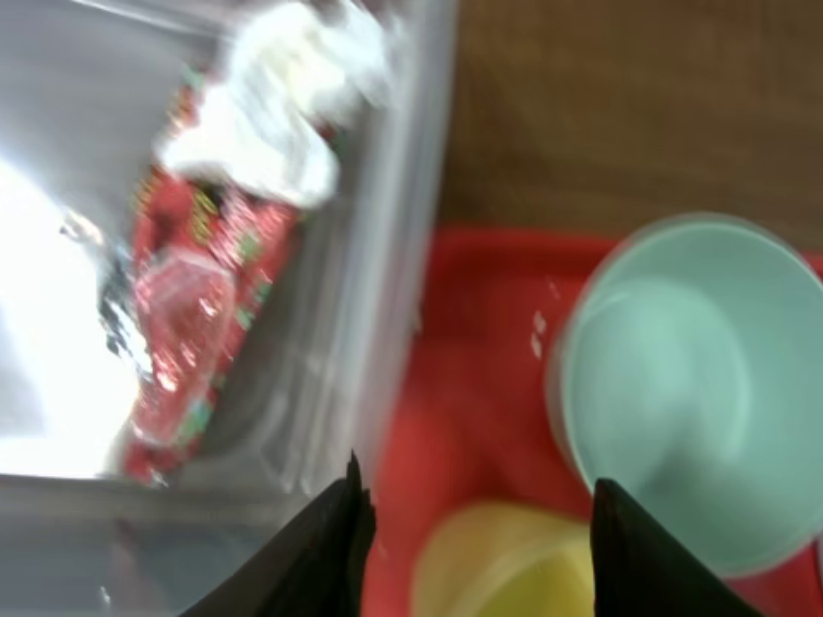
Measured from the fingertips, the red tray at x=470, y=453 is 0.120 m away.
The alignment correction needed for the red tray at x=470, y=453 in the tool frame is 0.003 m left and 0.070 m down.
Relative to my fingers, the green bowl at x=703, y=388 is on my right.
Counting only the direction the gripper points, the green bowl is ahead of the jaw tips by 0.133 m.
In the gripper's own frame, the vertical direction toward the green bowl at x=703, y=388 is down.
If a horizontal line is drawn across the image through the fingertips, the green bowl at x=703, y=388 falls above it.
